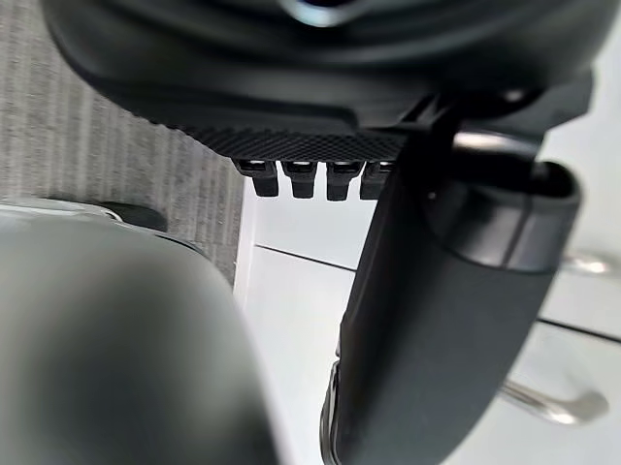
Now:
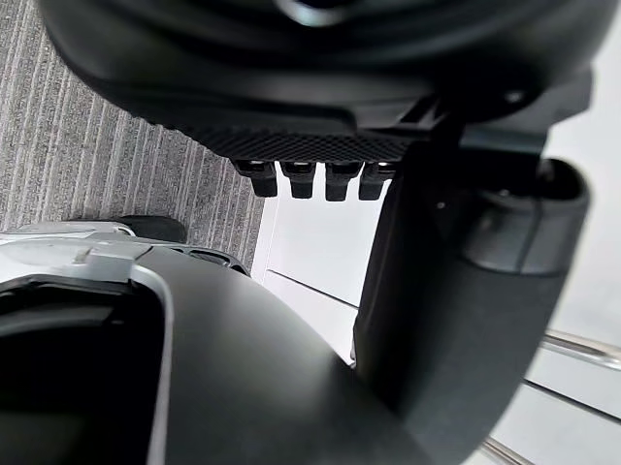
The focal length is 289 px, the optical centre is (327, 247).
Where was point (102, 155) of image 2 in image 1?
[70, 136]
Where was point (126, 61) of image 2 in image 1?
on the gripper
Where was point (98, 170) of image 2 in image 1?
[67, 151]
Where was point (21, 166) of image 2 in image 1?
out of view
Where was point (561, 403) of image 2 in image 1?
hidden
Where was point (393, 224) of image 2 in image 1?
on the gripper
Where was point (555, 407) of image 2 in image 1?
hidden
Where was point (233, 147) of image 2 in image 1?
on the gripper
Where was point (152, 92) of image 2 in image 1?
on the gripper
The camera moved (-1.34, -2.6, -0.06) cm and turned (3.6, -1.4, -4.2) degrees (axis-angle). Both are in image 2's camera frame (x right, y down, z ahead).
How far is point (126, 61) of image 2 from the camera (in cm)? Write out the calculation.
In image 1: it moves with the camera, so can't triangulate
Depth by eye: about 4.2 cm
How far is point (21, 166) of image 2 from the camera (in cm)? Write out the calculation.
In image 1: out of view, so can't triangulate
Depth by eye: about 44.3 cm
